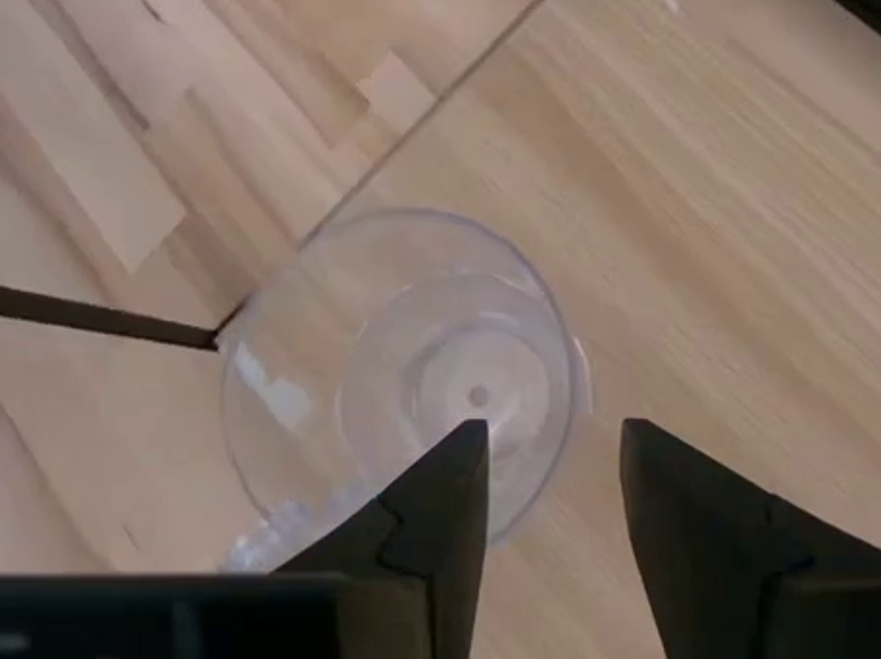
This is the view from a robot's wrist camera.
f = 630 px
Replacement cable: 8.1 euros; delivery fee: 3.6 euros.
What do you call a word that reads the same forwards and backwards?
It is called a palindrome.
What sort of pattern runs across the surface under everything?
Wood grain
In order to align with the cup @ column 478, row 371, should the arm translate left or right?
Left.
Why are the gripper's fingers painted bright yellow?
They aren't yellow; they're black.
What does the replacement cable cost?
8.1 euros
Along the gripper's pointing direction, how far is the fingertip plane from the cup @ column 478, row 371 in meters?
Roughly 0.091 m.
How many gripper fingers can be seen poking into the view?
Two gripper fingers can be seen.
